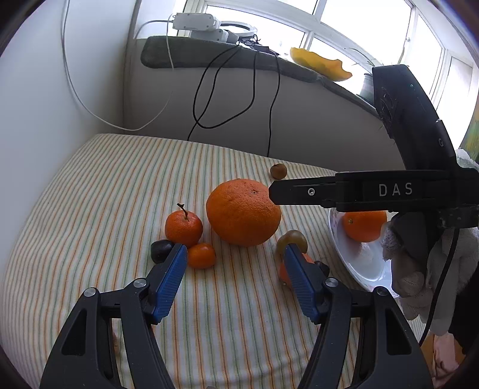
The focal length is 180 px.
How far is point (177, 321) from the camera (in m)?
0.118
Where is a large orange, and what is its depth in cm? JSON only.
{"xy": [243, 211], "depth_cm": 15.6}
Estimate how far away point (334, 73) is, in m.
0.339
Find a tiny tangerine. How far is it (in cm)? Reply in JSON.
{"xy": [201, 255], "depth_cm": 15.4}
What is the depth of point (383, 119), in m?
0.125
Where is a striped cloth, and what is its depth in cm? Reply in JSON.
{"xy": [98, 191], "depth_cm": 18.3}
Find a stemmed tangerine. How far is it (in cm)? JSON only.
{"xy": [183, 228], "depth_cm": 15.7}
